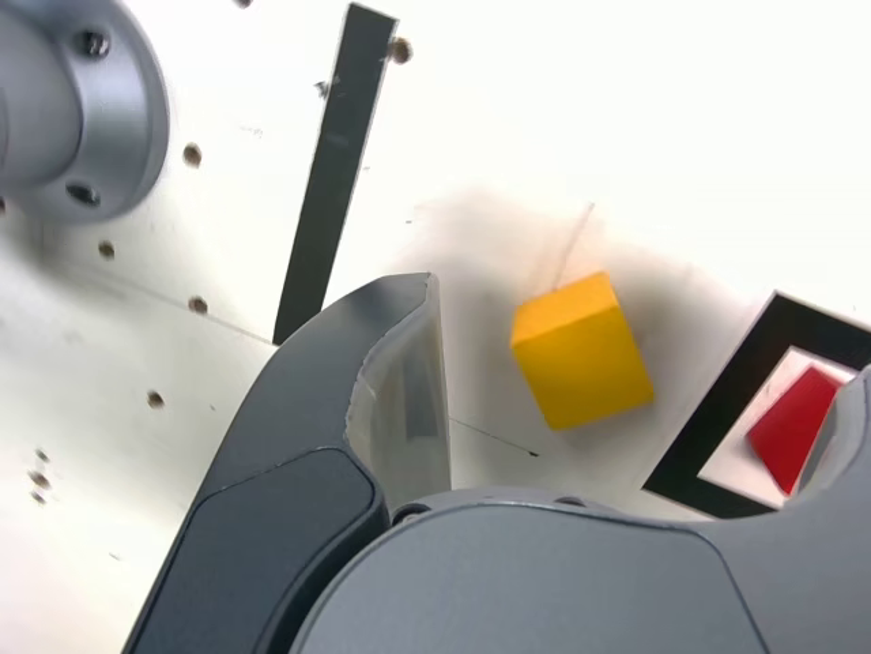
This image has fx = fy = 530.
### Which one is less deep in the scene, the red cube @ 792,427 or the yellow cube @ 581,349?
The yellow cube

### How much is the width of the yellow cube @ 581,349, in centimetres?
3.9 cm

